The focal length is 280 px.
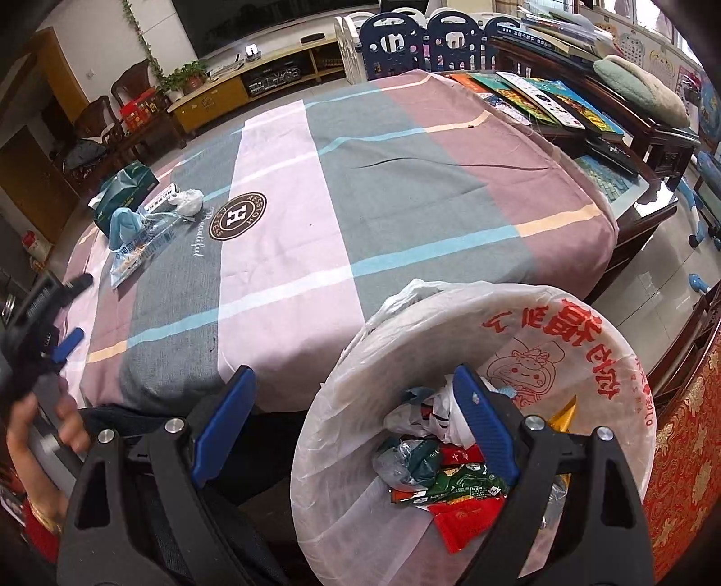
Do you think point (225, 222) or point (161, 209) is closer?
point (225, 222)

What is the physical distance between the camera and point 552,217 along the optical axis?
0.216 metres

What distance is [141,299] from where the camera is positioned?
10.72 inches

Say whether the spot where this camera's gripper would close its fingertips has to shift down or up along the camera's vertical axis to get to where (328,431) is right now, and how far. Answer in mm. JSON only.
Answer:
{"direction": "down", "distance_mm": 55}

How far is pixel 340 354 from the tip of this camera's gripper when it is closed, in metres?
0.076

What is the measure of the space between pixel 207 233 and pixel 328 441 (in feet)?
0.898

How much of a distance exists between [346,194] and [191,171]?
344 millimetres

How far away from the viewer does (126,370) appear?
22.1 cm

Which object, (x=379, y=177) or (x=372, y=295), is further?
(x=379, y=177)

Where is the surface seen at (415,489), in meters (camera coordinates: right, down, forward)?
(0.055, 0.186, 0.209)

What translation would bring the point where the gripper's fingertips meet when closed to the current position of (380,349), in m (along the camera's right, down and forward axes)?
(0.014, 0.001, 0.049)

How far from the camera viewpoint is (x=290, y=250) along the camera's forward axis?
25.4cm

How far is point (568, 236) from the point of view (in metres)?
0.203

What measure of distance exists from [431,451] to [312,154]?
14.84 inches

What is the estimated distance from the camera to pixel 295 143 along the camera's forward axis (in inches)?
14.39

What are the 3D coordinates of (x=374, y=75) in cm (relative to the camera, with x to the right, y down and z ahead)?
(9.7, -119.2, 117.2)

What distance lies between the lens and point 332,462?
16.6 centimetres

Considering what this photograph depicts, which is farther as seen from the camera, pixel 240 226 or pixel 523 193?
pixel 240 226

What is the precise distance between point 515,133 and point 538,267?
20.9 cm

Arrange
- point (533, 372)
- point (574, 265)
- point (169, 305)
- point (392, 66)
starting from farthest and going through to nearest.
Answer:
point (392, 66) > point (169, 305) > point (533, 372) > point (574, 265)

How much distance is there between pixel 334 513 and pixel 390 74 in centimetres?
172.2

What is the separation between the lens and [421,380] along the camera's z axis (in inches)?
10.02

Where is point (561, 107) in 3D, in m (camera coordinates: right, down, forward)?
(0.313, -0.284, 0.263)

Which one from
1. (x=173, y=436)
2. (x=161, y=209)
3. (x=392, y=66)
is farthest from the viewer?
(x=392, y=66)

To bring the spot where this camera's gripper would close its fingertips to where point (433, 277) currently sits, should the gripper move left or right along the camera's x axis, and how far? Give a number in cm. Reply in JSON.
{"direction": "right", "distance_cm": 5.9}

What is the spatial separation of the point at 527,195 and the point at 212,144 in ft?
1.841

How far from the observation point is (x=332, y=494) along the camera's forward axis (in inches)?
6.49
